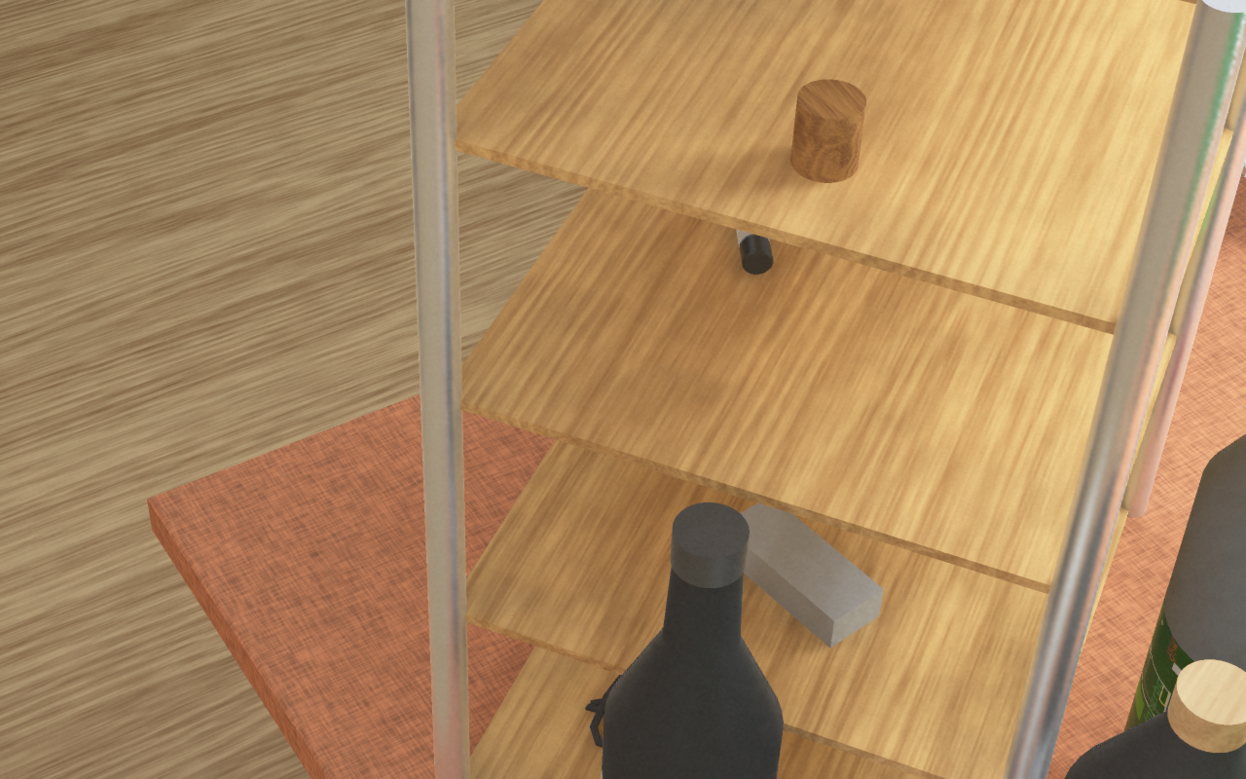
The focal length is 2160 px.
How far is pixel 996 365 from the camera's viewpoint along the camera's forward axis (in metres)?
0.950

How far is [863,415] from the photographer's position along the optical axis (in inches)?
36.36

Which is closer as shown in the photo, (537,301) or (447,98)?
(447,98)

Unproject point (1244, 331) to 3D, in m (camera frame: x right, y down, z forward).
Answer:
(0.403, -0.038, 1.403)

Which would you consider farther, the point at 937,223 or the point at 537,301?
the point at 537,301

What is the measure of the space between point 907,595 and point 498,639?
0.853ft

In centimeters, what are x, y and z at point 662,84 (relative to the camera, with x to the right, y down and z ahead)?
(1.6, -12.1, 86.1)

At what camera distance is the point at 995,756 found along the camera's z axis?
0.963m

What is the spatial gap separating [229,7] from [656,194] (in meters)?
2.133

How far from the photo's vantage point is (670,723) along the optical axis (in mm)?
881

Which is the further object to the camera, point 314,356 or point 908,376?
point 314,356

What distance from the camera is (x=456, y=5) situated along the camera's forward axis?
285.2 cm

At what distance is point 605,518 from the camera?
3.487ft

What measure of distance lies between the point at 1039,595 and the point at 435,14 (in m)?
0.435

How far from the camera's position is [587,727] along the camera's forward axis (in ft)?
3.738

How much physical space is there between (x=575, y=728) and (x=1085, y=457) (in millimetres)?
420

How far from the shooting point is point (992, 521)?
88.0cm
